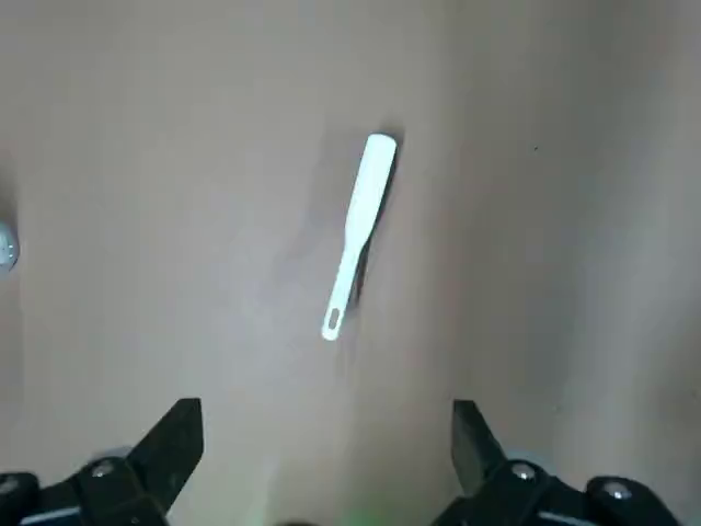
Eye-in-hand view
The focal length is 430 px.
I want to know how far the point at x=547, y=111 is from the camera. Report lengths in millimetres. 582 millimetres
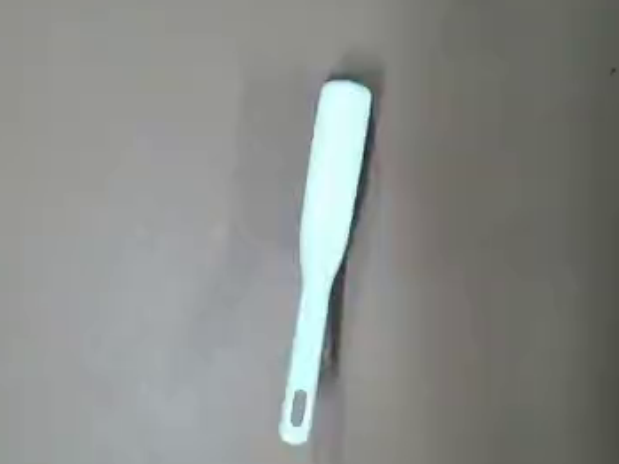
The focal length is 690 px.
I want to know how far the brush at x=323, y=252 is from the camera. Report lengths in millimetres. 539 millimetres
